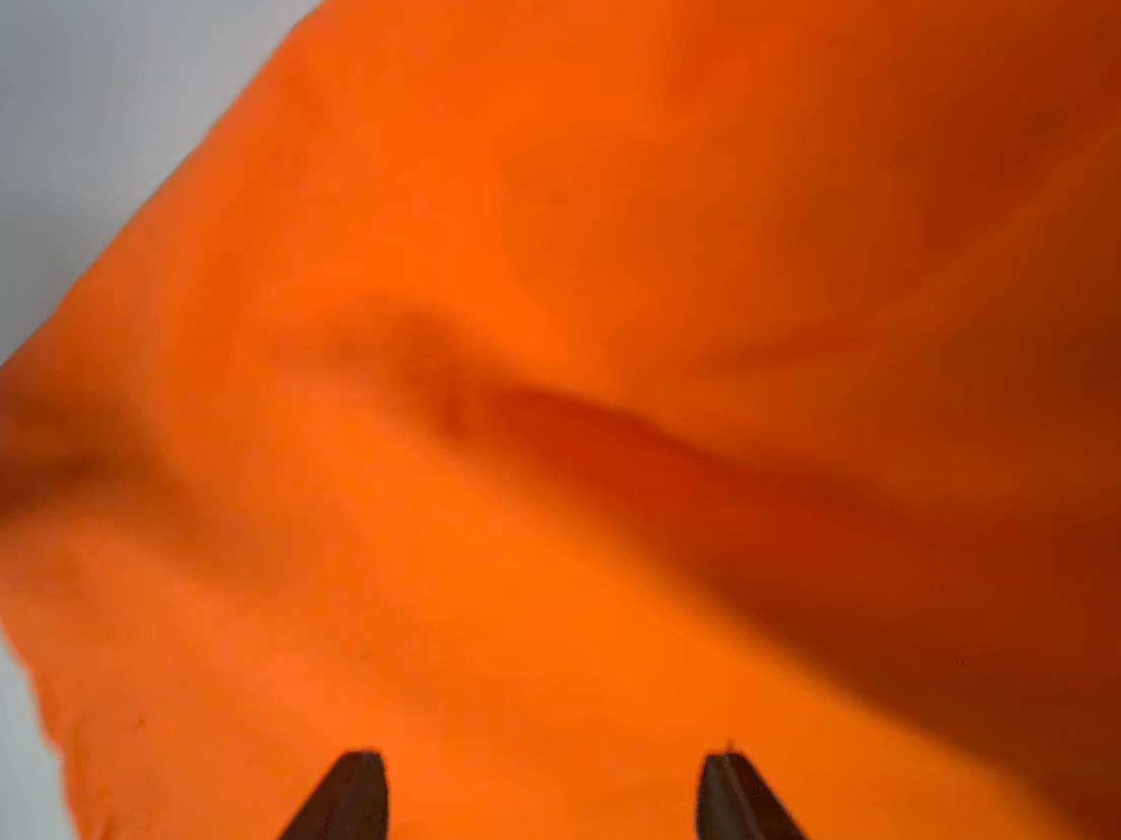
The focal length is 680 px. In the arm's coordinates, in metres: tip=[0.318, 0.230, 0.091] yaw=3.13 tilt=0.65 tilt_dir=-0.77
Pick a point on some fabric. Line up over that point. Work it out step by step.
Fabric: at (720, 323)
Where the gripper would land: (694, 618)
Offset right in the picture ≈ 0.010 m
Offset up in the picture ≈ 0.064 m
Picture right, in the arm's axes = (cos(yaw), sin(yaw)) = (cos(3.13), sin(3.13)) = (-1.000, 0.012)
Picture up, in the arm's axes = (-sin(yaw), cos(yaw)) = (-0.012, -1.000)
Move = offset right * picture right + offset up * picture up = 0.010 * (-1.000, 0.012) + 0.064 * (-0.012, -1.000) = (-0.011, -0.064) m
Goal = tip + move = (0.318, 0.230) + (-0.011, -0.064) = (0.307, 0.166) m
Length of the move = sqrt((-0.011)^2 + (-0.064)^2) = 0.065 m
Already lined up (within 0.02 m)? 0.065 >= 0.02, so no
